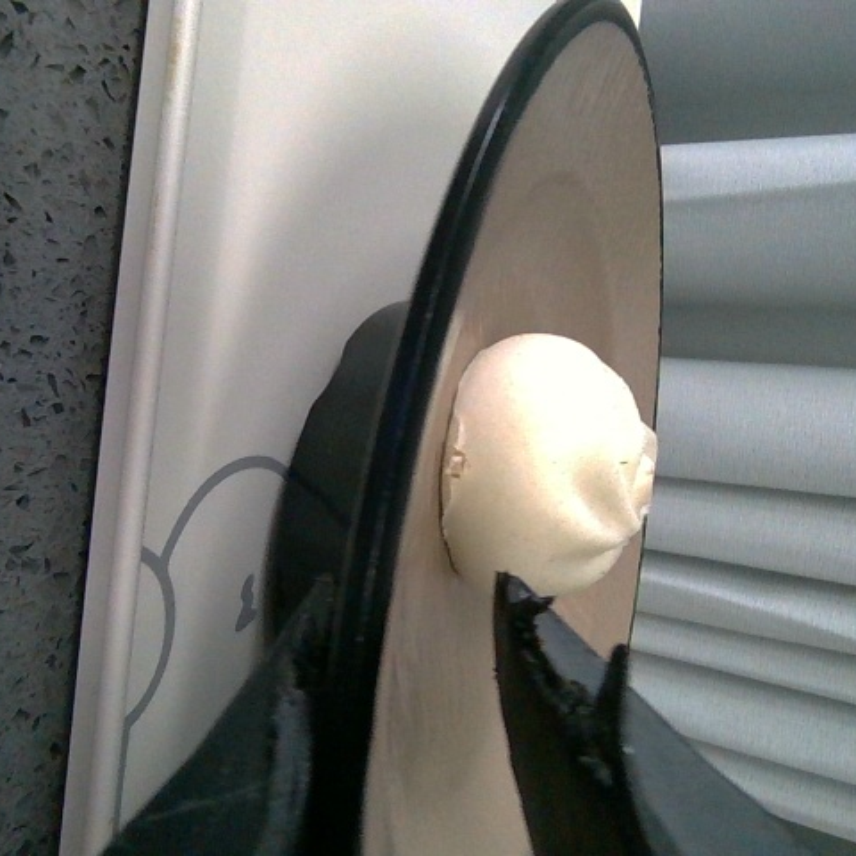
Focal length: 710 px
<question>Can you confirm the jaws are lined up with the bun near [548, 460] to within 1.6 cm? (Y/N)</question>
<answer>N</answer>
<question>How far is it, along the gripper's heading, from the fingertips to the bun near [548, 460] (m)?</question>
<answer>0.038 m</answer>
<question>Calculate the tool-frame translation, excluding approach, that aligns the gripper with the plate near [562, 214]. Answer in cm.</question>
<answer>Right by 4.0 cm, up by 3.3 cm</answer>
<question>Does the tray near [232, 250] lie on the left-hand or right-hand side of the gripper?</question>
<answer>Left</answer>
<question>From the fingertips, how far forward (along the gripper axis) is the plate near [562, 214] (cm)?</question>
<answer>8.9 cm</answer>
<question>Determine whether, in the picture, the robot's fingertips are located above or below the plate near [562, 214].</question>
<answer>Below</answer>
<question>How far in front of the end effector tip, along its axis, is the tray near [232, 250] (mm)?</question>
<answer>48 mm</answer>
